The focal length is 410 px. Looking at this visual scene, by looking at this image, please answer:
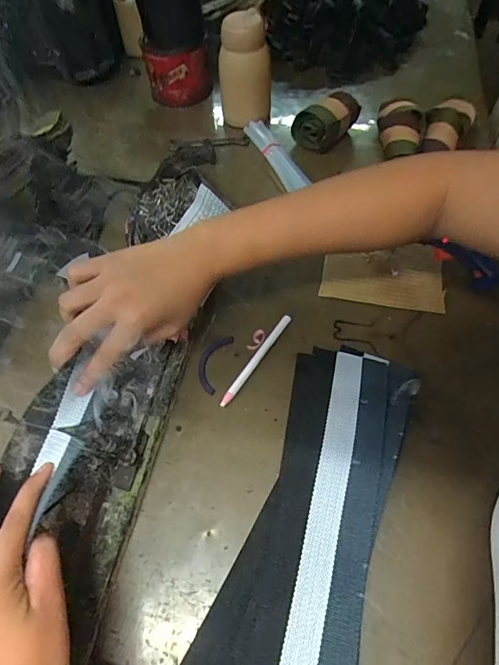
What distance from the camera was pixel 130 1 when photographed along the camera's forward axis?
62.3 cm

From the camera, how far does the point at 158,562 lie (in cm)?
34.1

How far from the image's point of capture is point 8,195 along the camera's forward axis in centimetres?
41.1

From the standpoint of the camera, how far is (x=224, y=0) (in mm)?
826

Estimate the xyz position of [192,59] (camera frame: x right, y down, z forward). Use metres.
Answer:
(-0.089, -0.426, 0.617)

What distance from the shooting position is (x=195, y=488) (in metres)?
0.369

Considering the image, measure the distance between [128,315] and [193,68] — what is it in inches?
20.37

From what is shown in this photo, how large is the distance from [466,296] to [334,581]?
0.316 meters

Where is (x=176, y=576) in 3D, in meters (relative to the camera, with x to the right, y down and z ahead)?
(-0.059, 0.198, 0.335)

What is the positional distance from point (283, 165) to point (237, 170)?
2.79 inches

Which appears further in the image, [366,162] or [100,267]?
[366,162]

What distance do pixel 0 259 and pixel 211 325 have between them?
9.42 inches

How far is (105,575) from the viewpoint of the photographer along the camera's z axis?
0.324 m

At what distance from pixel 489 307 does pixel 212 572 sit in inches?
14.78

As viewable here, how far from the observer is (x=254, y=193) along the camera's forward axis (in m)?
0.583

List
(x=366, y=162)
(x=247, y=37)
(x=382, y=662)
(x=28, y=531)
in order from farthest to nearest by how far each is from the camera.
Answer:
(x=366, y=162), (x=247, y=37), (x=382, y=662), (x=28, y=531)

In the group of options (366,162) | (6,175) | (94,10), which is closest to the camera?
(6,175)

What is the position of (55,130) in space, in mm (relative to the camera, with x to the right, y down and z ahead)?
(-208, -216, 422)

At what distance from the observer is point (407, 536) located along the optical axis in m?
0.345

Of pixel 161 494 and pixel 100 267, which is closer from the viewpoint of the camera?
pixel 100 267

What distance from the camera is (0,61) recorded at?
2.216 feet

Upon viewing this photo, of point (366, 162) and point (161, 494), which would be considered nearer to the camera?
point (161, 494)

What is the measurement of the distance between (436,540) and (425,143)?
469 mm
